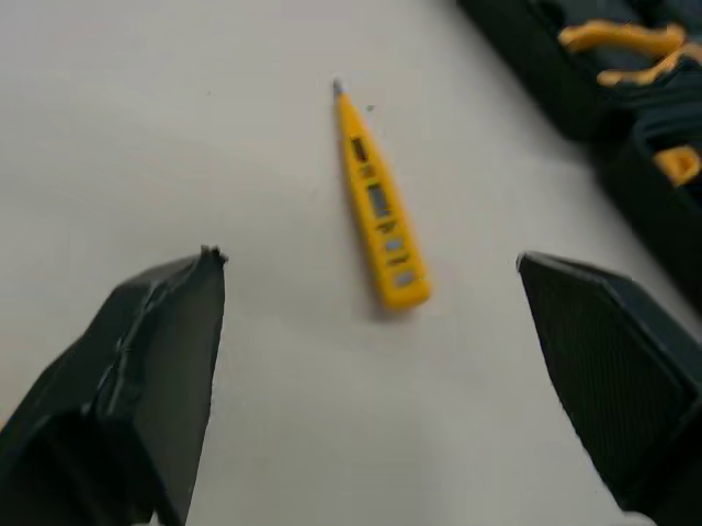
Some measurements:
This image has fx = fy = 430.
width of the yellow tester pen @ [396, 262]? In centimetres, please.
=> 1.8cm
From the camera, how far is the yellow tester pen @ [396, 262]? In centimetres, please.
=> 16.5cm
